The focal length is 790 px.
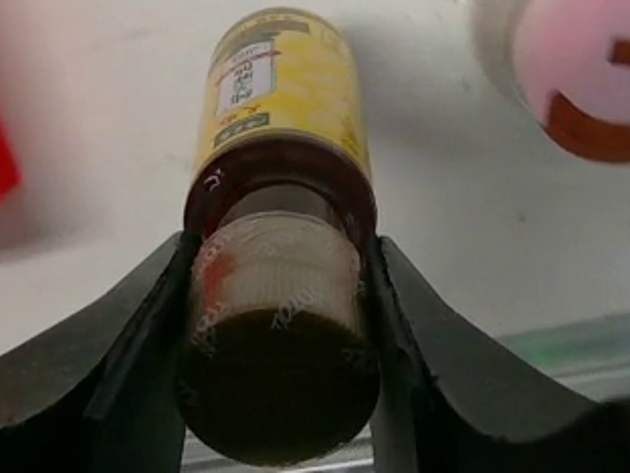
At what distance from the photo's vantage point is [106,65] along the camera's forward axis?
0.310 meters

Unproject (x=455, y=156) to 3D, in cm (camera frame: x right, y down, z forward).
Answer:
(5.4, -3.1, 30.5)

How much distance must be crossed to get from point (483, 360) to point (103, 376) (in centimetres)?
4.1

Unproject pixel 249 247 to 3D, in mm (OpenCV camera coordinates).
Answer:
(-10, 1, 116)

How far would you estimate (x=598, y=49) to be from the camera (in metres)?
0.181

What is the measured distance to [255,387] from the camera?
110 mm

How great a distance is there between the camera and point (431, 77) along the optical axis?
0.294 metres

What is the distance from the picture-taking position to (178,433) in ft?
0.412

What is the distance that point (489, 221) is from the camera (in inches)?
12.30

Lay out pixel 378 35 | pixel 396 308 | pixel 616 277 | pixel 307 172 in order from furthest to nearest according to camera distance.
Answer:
pixel 616 277 → pixel 378 35 → pixel 307 172 → pixel 396 308

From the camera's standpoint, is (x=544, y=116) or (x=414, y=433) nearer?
(x=414, y=433)

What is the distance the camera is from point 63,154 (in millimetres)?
327

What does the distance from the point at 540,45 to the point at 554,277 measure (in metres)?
0.154

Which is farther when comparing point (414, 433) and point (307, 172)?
point (307, 172)

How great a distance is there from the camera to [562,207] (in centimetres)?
30.6

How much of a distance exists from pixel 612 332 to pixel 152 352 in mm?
277

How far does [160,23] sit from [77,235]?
0.100m

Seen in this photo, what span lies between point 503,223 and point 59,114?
184 mm

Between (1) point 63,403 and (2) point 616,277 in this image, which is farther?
(2) point 616,277

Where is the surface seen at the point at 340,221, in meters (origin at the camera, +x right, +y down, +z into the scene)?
(0.004, -0.003, 0.138)

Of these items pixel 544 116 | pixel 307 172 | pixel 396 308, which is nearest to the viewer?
pixel 396 308

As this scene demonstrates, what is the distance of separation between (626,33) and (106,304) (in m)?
0.135

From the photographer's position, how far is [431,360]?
8.8 centimetres
